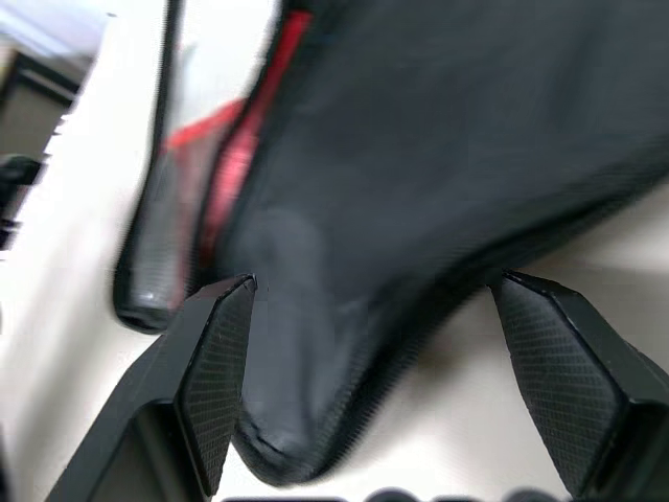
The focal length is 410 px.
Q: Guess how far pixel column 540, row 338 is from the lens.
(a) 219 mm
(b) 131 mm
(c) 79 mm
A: c
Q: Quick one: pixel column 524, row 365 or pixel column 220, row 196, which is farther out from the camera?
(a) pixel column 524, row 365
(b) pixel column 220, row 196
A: b
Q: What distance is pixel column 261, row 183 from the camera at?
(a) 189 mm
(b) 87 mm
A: a
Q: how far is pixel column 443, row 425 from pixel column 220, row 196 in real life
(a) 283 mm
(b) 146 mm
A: b
